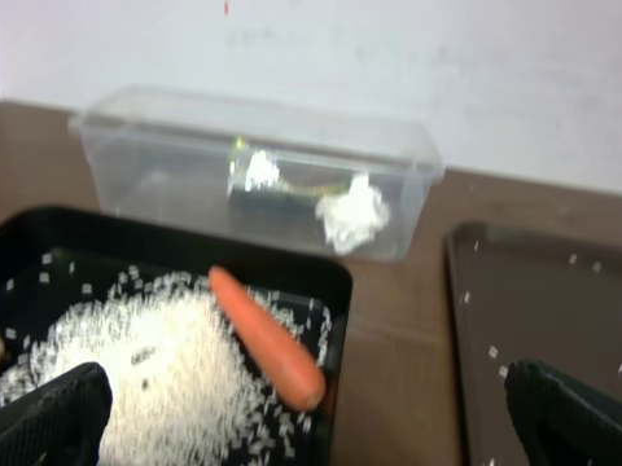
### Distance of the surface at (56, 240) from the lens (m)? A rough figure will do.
0.35 metres.

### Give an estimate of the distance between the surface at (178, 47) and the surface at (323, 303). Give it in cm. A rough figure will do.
43 centimetres.

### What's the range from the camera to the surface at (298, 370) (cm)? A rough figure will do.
25 centimetres.

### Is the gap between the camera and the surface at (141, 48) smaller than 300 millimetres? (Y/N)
N.

